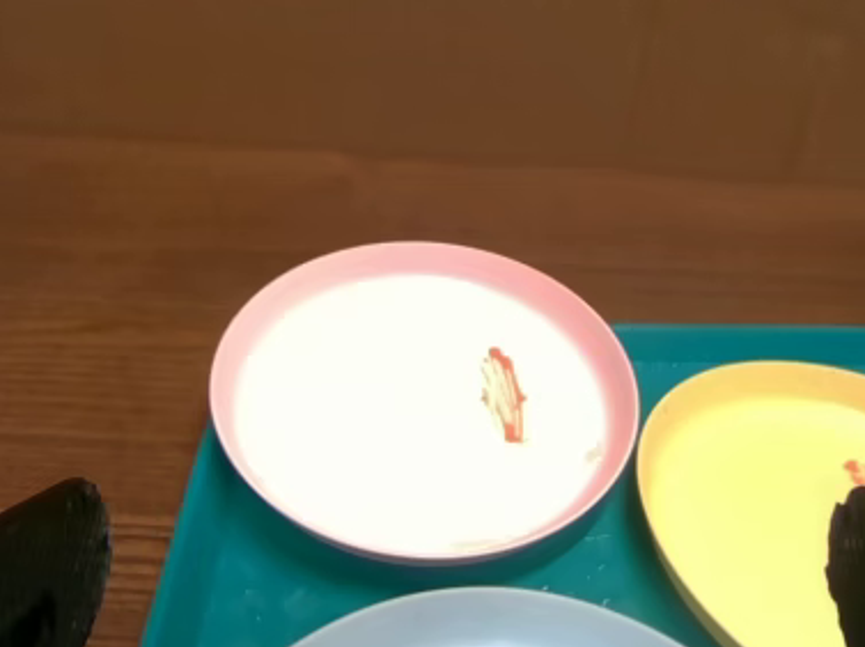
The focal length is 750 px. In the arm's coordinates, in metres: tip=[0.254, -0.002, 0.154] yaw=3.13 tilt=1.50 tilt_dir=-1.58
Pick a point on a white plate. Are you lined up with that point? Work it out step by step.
White plate: at (487, 632)
Spot straight below the gripper: below the picture
Error right in the picture ≈ 0.021 m
Error up in the picture ≈ 0.084 m
Picture right, in the arm's axes = (cos(yaw), sin(yaw)) = (cos(3.13), sin(3.13)) = (-1.000, 0.012)
Picture up, in the arm's axes = (-sin(yaw), cos(yaw)) = (-0.012, -1.000)
Move = error right × picture right + error up × picture up = 0.021 × (-1.000, 0.012) + 0.084 × (-0.012, -1.000) = (-0.022, -0.084) m
New position = tip + move = (0.254, -0.002) + (-0.022, -0.084) = (0.232, -0.086) m
Length of the move = √((-0.022)² + (-0.084)²) = 0.087 m
Lined up (within 0.02 m)? 0.087 ≥ 0.02, so no
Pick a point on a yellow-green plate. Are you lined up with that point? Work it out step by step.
Yellow-green plate: at (758, 487)
Spot straight below the gripper: below the picture
Error right in the picture ≈ 0.140 m
Error up in the picture ≈ 0.164 m
Picture right, in the arm's axes = (cos(yaw), sin(yaw)) = (cos(3.13), sin(3.13)) = (-1.000, 0.012)
Picture up, in the arm's axes = (-sin(yaw), cos(yaw)) = (-0.012, -1.000)
Move = error right × picture right + error up × picture up = 0.140 × (-1.000, 0.012) + 0.164 × (-0.012, -1.000) = (-0.142, -0.162) m
New position = tip + move = (0.254, -0.002) + (-0.142, -0.162) = (0.112, -0.164) m
Length of the move = √((-0.142)² + (-0.162)²) = 0.215 m
Lined up (within 0.02 m)? 0.215 ≥ 0.02, so no
